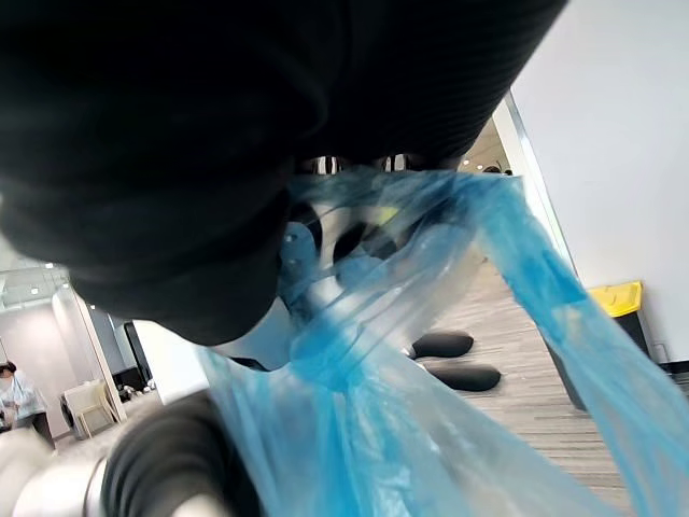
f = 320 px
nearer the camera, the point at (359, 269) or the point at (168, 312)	The point at (168, 312).
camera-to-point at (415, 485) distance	132 mm.
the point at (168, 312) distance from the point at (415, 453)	117 mm.
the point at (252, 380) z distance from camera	145 mm.
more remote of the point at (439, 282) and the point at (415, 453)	The point at (415, 453).
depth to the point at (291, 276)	106 mm.
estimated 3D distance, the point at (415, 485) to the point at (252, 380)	80 mm.
